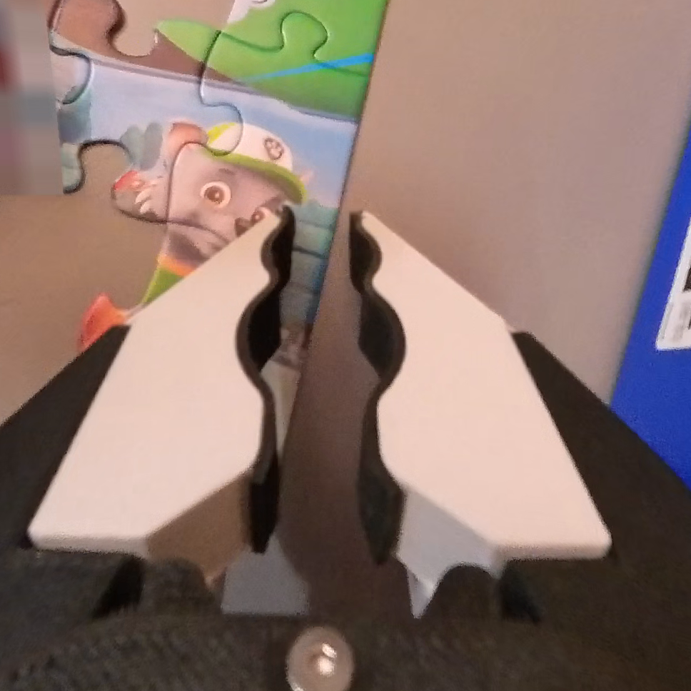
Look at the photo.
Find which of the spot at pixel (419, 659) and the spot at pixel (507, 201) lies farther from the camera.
the spot at pixel (507, 201)
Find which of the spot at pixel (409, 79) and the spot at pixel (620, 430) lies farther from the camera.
the spot at pixel (409, 79)
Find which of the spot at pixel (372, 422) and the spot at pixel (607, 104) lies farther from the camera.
the spot at pixel (607, 104)
